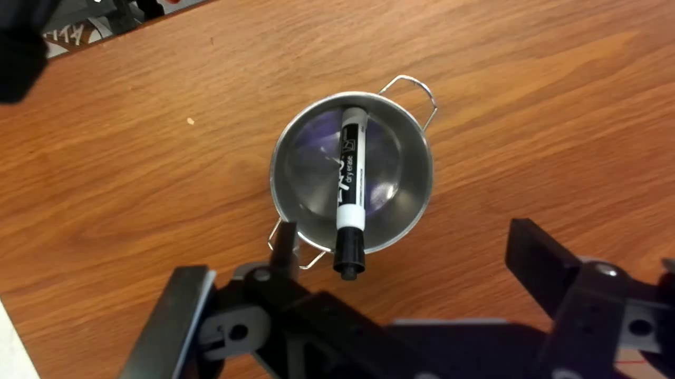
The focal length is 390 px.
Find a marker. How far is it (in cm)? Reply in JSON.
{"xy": [350, 256], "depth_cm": 23.0}
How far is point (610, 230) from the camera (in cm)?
30.7
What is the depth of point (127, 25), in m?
0.281
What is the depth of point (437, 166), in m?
0.299
